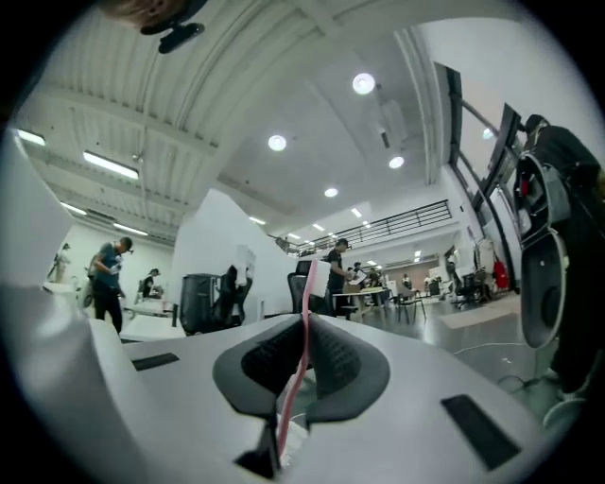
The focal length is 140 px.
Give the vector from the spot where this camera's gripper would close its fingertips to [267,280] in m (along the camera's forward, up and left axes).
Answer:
(4.260, -1.075, 1.280)

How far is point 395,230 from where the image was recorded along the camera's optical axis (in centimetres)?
538.9

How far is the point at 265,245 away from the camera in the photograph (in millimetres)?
4783

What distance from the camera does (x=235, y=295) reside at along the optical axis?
1.750 m

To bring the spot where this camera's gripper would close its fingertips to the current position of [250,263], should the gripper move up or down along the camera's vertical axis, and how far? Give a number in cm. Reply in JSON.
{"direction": "down", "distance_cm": 42.5}

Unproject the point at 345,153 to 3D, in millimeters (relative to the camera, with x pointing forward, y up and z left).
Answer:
(4970, 3580, -1481)

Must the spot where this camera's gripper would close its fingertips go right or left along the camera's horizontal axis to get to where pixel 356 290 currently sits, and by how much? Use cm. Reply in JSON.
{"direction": "right", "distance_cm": 65.3}

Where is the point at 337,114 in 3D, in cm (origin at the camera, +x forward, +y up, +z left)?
(356.2, 411.4, -92.5)

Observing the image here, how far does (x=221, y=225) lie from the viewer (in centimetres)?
326.1

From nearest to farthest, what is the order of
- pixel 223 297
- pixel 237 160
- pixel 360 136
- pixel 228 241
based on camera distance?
pixel 223 297 → pixel 228 241 → pixel 360 136 → pixel 237 160

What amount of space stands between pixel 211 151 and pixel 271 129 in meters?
3.682

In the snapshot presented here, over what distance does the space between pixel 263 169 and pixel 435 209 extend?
7276 millimetres

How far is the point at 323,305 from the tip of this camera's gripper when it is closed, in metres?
1.441

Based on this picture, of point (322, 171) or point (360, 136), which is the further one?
point (322, 171)

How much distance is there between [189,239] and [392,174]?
748.1cm

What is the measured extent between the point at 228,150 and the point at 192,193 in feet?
5.117

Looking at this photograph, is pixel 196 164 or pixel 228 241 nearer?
pixel 196 164

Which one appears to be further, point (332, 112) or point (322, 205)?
point (322, 205)

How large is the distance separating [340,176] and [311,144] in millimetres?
2060

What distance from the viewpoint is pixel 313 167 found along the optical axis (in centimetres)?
564.6

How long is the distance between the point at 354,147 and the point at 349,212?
334.4 cm

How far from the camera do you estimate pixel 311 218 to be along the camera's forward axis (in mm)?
8290

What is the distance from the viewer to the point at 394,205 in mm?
5698

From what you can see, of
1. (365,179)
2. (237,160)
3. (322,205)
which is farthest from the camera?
(322,205)

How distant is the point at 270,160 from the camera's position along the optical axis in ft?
17.066

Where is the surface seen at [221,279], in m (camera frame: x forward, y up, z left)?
(1.660, -0.447, 1.111)

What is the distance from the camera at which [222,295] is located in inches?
64.06
